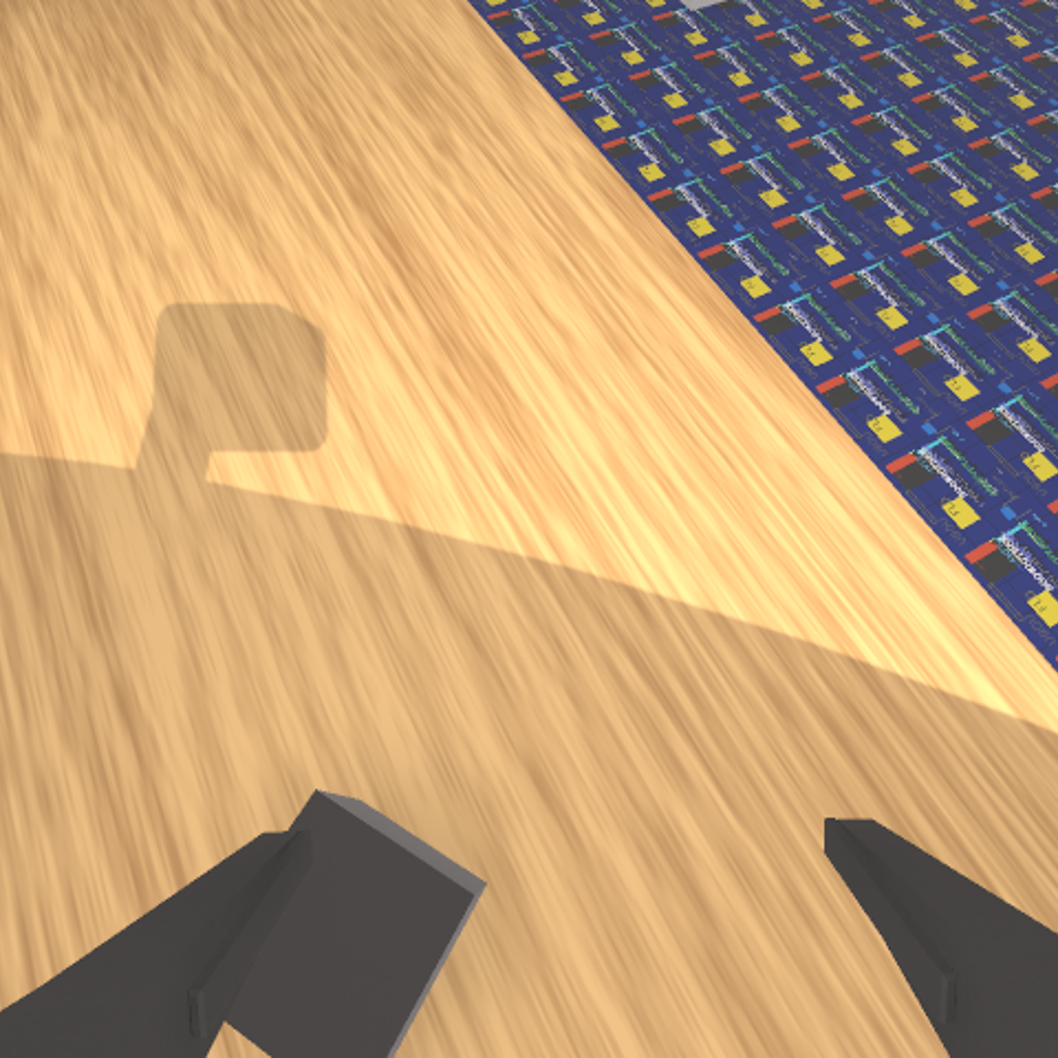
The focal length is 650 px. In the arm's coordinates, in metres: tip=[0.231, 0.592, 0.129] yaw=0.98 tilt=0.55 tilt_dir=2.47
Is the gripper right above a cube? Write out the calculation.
Cube: at (353, 937)
Where the gripper would land: (551, 840)
Offset right in the image ≈ -0.049 m
Offset up in the image ≈ -0.021 m
Image right, in the arm's axes = (cos(yaw), sin(yaw)) = (cos(0.98), sin(0.98)) = (0.557, 0.830)
Image up, in the arm's axes = (-sin(yaw), cos(yaw)) = (-0.830, 0.557)
Move = offset right · image right + offset up · image up = -0.049 · (0.557, 0.830) + (-0.021) · (-0.830, 0.557) = (-0.010, -0.052) m
Goal = tip + move = (0.231, 0.592) + (-0.010, -0.052) = (0.221, 0.540) m
Distance to move = √((-0.010)² + (-0.052)²) = 0.053 m
Lined up (within 0.02 m)? 0.053 ≥ 0.02, so no
